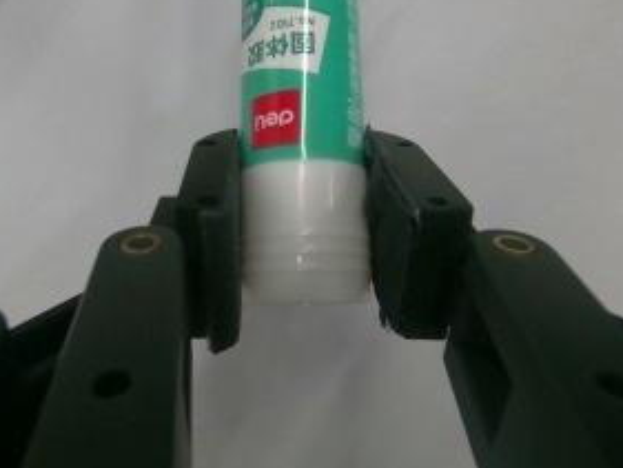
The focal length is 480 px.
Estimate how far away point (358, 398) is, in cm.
12.5
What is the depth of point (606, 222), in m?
0.135
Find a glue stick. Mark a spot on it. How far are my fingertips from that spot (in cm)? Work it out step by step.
Where the fingertips would meet: at (289, 196), depth ~ 10.8 cm
Glue stick: at (304, 236), depth ~ 7.6 cm
Ahead = object depth - fingertip depth = 7.6 - 10.8 = -3.2 cm
Right of the fingertips ~ 0.1 cm
Down from the fingertips ~ 0.8 cm
Distance = sqrt(ahead**2 + right**2 + down**2) = sqrt((-3.2)**2 + 0.1**2 + 0.8**2) = 3.3 cm
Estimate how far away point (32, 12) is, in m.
0.136
